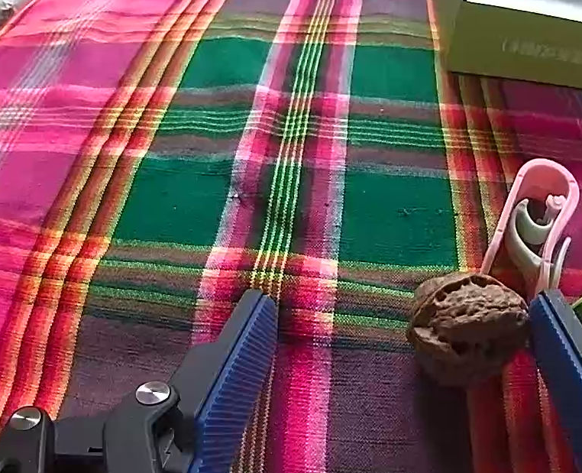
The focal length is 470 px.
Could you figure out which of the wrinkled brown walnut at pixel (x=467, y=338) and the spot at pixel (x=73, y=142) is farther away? The spot at pixel (x=73, y=142).
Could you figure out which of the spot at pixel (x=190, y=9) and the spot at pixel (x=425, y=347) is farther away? The spot at pixel (x=190, y=9).
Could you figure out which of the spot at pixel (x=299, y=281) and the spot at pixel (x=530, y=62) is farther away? The spot at pixel (x=530, y=62).
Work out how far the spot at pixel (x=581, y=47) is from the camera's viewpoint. 16.1 centimeters.
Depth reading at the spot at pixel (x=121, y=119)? 18.4 centimeters.
